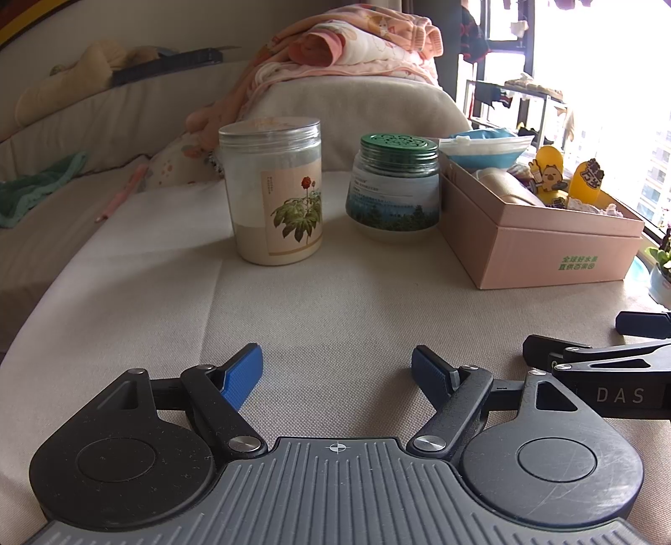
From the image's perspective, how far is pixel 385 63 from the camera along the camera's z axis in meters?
0.368

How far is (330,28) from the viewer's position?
31.0cm

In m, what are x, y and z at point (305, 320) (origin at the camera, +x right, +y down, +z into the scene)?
(-0.019, 0.026, 0.187)

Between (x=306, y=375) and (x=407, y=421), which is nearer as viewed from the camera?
(x=407, y=421)

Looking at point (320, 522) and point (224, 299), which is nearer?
point (320, 522)

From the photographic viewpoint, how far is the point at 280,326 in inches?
7.20

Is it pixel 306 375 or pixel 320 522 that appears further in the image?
pixel 306 375

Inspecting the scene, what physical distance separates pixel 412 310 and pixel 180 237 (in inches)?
8.56

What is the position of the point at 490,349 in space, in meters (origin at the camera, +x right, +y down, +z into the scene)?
(0.091, 0.042, 0.167)

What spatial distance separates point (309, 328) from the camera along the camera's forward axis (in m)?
0.182

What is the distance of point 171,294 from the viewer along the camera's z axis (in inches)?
8.07

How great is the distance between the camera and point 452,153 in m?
0.244

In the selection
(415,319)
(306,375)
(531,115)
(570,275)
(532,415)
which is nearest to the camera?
(532,415)

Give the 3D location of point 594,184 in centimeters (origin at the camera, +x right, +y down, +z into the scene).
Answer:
(25.7, -9.3, 22.4)

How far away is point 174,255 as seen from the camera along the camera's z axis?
246mm

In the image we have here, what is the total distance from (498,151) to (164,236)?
0.325m

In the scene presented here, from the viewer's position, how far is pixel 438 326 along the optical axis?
0.600 feet

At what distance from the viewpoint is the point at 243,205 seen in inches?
8.16

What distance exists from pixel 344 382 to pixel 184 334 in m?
0.101

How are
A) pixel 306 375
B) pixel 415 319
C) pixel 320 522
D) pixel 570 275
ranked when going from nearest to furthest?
pixel 320 522 < pixel 306 375 < pixel 415 319 < pixel 570 275

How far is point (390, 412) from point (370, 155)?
0.601ft

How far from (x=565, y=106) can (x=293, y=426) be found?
232.4 cm

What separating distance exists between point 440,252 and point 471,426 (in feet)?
0.643
